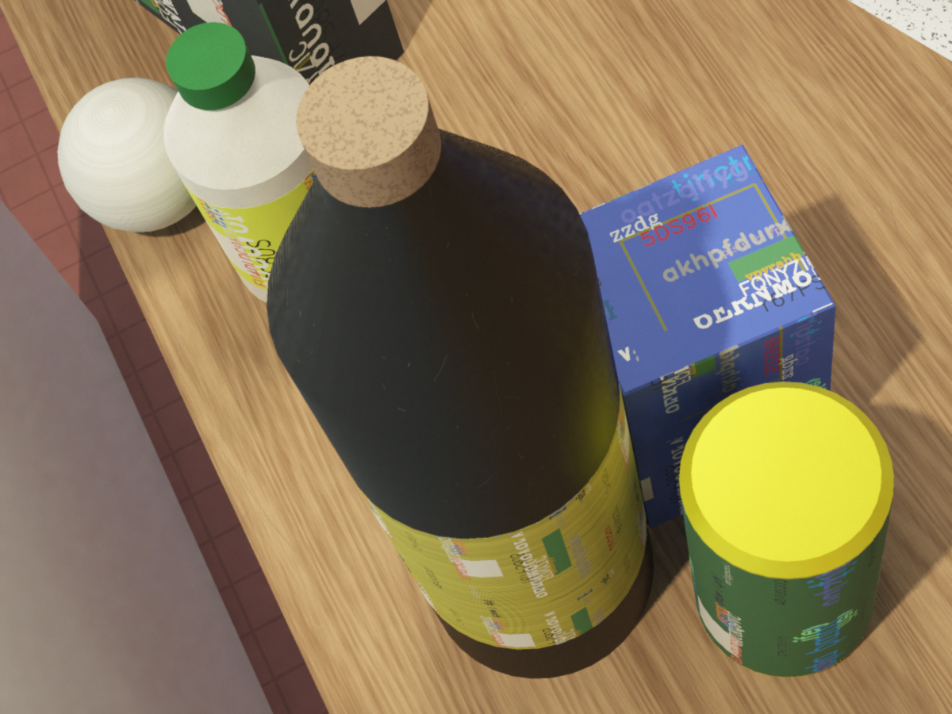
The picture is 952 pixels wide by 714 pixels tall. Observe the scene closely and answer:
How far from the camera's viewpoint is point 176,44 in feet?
1.980

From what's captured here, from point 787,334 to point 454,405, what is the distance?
0.167 meters

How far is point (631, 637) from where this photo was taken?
2.042ft

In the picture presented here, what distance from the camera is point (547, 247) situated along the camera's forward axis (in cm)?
41.2

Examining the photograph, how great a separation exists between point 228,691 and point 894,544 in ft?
2.441

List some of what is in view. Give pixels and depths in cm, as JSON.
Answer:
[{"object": "box", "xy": [703, 307], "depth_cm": 53.9}, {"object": "bottle", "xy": [464, 373], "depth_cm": 40.5}]

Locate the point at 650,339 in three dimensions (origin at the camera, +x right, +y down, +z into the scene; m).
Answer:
(0.057, -0.006, 0.537)

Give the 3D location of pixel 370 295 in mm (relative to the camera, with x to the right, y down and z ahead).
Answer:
(-25, -15, 393)

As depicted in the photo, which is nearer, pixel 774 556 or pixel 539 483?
pixel 539 483

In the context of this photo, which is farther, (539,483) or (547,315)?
(539,483)

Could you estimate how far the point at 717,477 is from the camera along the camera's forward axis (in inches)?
20.27

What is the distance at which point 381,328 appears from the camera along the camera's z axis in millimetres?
398

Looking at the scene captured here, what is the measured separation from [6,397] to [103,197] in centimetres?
36.8

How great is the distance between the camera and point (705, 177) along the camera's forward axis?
56.0 centimetres

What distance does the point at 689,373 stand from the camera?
53.4cm

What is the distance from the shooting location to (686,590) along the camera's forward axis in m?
0.627

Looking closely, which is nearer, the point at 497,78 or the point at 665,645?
the point at 665,645

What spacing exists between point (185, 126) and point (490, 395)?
0.836ft
